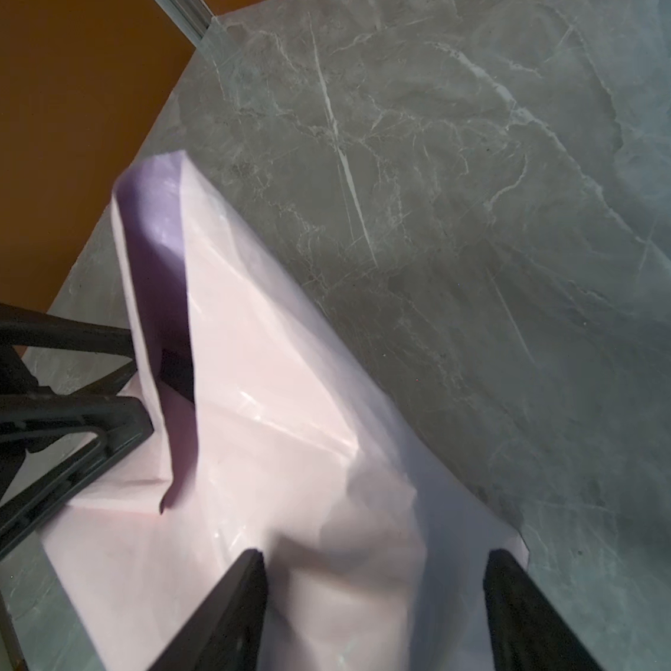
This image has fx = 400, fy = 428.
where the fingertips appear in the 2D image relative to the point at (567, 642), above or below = above
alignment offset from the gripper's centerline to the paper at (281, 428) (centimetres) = 2.0 left / 3.1 up
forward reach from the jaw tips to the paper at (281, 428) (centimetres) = 1.1
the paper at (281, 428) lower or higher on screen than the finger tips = higher
